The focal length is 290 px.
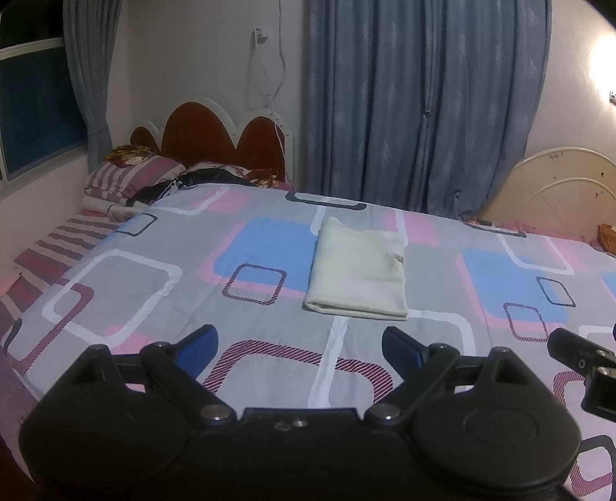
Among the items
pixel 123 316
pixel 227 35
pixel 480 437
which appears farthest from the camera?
pixel 227 35

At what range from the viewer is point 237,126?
1.670m

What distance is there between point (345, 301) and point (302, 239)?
0.807ft

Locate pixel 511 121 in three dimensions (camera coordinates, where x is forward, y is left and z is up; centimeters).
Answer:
(112.2, -116.0, 76.6)

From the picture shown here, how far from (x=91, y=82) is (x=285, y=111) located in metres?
1.440

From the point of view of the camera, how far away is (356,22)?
3.693 ft

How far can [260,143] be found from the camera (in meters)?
1.683

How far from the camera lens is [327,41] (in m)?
1.229

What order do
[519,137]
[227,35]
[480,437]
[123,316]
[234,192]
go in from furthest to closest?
1. [227,35]
2. [519,137]
3. [234,192]
4. [123,316]
5. [480,437]

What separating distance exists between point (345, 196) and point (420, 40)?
105.5 centimetres

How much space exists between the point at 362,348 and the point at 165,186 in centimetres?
140.3

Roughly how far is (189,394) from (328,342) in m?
0.407

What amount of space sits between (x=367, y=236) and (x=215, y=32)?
173.0 centimetres

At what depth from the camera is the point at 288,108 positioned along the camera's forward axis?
1.583 m

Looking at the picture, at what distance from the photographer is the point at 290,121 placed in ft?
5.300

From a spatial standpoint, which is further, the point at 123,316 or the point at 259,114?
the point at 259,114

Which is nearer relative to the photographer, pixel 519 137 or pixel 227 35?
pixel 519 137

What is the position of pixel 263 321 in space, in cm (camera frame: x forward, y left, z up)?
(48.9, 6.4, -10.5)

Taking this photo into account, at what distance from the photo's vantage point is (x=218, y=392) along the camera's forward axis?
372 mm

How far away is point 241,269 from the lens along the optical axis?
60.3 centimetres

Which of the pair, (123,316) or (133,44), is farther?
(133,44)

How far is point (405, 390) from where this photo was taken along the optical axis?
7.0cm

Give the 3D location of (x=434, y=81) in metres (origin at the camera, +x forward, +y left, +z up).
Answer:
(1.214, -0.726, 0.972)
